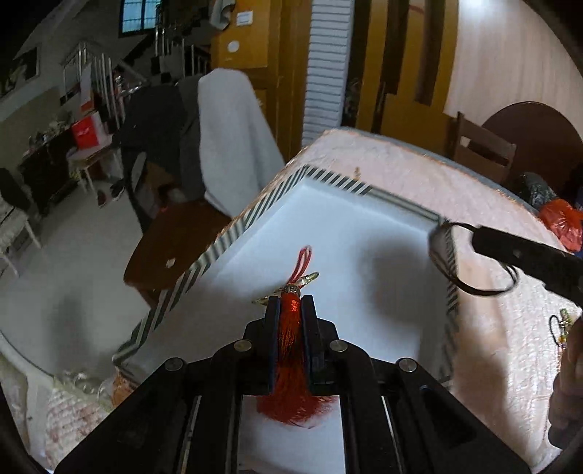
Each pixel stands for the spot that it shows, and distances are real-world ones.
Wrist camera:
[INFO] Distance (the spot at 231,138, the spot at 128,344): 717 millimeters
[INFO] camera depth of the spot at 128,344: 121 millimeters
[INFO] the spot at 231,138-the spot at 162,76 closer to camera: the spot at 231,138
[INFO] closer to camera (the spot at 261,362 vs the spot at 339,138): the spot at 261,362
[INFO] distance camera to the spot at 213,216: 824 millimeters
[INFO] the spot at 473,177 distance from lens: 483 millimeters
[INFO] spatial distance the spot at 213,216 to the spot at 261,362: 818 millimeters
